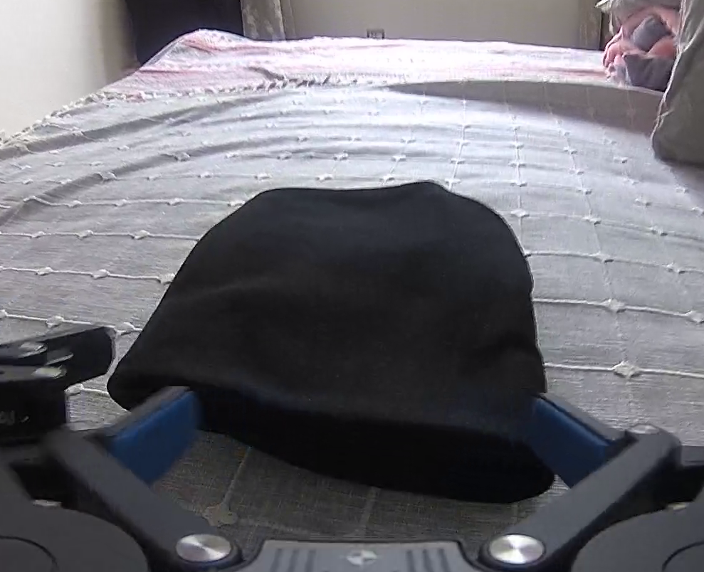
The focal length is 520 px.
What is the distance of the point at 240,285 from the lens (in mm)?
259

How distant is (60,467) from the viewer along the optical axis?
0.071 meters

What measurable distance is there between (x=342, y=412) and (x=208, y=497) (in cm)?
7.1

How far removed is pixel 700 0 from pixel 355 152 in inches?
18.22

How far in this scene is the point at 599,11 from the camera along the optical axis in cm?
178.6

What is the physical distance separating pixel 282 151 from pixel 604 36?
1912 millimetres

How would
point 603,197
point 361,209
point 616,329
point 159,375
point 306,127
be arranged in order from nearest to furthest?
point 159,375 < point 616,329 < point 361,209 < point 603,197 < point 306,127

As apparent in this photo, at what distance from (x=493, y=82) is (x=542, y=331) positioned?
0.569 m

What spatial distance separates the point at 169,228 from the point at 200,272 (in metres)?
0.156

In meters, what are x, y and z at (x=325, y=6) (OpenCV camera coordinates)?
(-0.115, -1.180, 2.001)

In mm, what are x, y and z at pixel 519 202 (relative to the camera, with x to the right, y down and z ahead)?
(137, -68, 412)

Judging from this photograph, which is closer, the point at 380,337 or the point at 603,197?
the point at 380,337

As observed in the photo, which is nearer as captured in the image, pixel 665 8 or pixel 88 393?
pixel 88 393

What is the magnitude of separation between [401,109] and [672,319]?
1.632ft

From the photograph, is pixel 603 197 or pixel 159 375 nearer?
pixel 159 375

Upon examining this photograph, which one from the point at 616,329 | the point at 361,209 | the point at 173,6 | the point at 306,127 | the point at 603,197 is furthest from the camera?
the point at 173,6

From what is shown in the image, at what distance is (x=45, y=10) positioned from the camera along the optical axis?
143.0 centimetres

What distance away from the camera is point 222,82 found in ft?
3.087

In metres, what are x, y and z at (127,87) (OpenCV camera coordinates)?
(-0.467, -0.407, 0.967)

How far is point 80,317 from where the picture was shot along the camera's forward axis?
1.016 feet

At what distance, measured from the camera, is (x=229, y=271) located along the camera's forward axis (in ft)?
0.892

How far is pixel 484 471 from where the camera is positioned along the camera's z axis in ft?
0.632

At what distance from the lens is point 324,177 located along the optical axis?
1.577 feet
